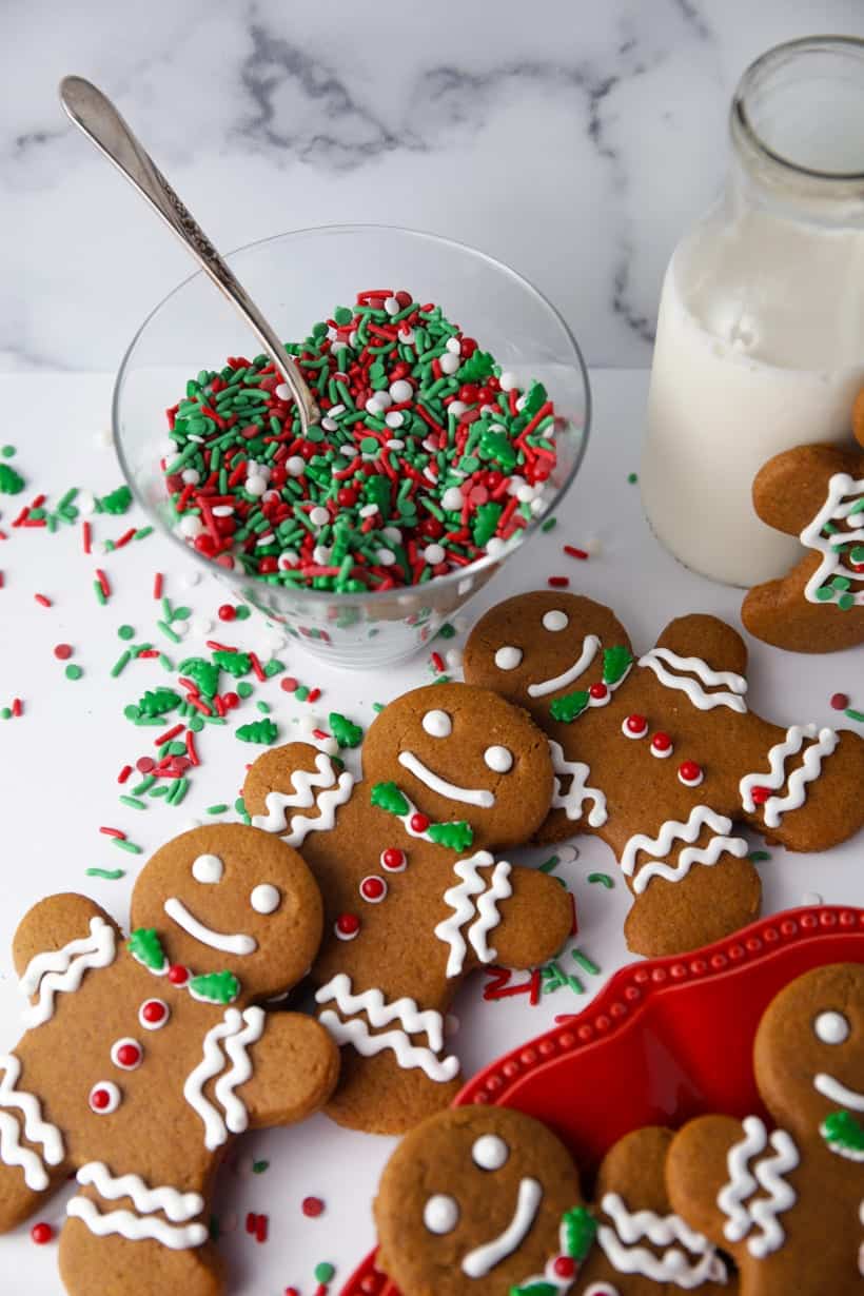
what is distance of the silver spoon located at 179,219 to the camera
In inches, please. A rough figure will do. ~18 in
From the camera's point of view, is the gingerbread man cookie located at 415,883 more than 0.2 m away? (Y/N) Y
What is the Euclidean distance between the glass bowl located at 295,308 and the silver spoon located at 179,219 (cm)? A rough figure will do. ~5 cm
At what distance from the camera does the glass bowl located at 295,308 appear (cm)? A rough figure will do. ~50 cm
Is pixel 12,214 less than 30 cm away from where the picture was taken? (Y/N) N
